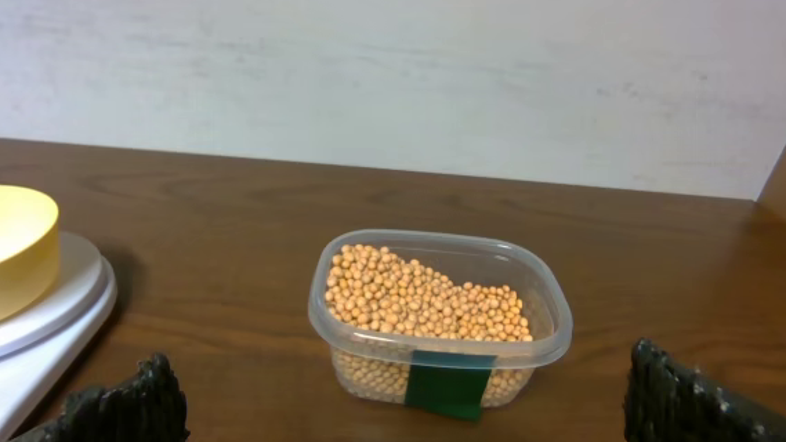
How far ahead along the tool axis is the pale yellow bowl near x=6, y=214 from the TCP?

Roughly 214mm.

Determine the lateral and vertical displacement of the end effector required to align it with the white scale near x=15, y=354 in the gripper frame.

It's 229mm left and 103mm down.

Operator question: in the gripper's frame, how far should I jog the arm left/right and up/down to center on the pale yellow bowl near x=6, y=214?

It's 271mm left and 41mm down.

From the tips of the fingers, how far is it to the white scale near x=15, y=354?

Approximately 288mm.

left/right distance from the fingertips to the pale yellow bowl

Close to 271mm left.

